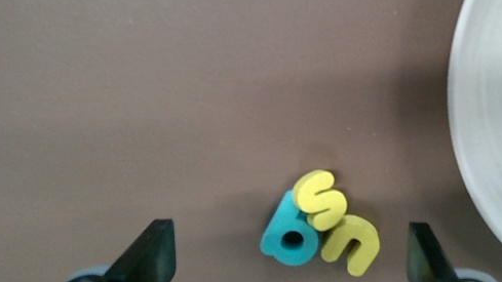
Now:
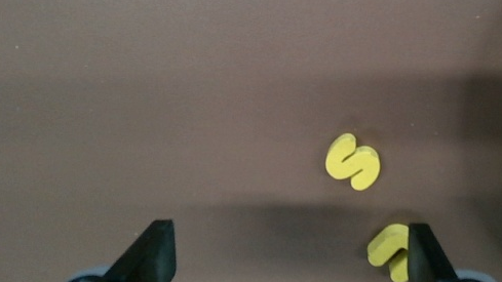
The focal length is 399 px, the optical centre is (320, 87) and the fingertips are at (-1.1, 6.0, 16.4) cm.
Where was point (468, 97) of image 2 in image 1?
[398, 93]
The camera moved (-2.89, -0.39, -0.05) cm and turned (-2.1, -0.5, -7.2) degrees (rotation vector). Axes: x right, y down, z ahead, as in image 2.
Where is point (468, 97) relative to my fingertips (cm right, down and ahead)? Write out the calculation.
In image 1: (398, 93)
Lens distortion: small
Without the rotation = (398, 93) rotated by (2.1, 0.5, 7.2) degrees = (401, 88)
Disparity in x = 401 - 468 = -67 px
Pixels from centre = 401 - 320 = 81 px
Depth = (focal length * move right - pixels from centre * move ahead) / disparity = (399 * (-2.89) - 81 * (-0.05)) / (-67) = (-1153.11 - (-4.05)) / (-67) = -1149.06 / (-67) = 17.2 cm
Right of the camera = (x - centre x) * depth / focal length = (468 - 320) * 17.2 / 399 = 6.4 cm
Down from the camera = (y - centre y) * depth / focal length = (97 - 87) * 17.2 / 399 = 0.4 cm
Offset = (right, down, depth) - fingertips = (6.4, 0.4, 17.2) - (-1.1, 6.0, 16.4) = (7.5, -5.6, 0.8) cm
Between the fingers? no
